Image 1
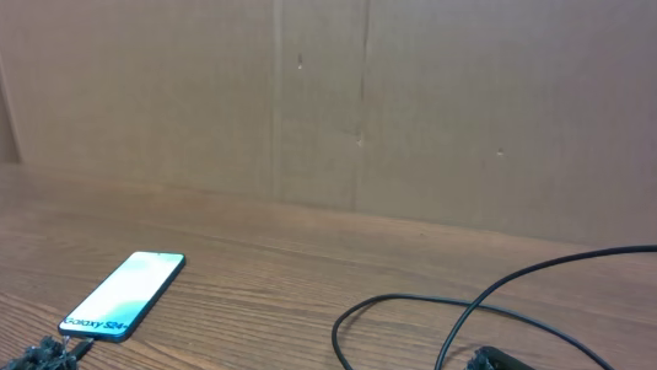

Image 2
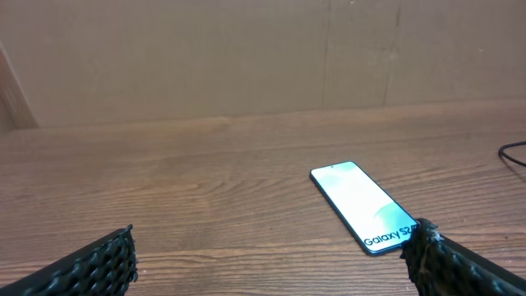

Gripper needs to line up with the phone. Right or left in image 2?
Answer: right
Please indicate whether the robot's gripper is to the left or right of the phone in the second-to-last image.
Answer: right
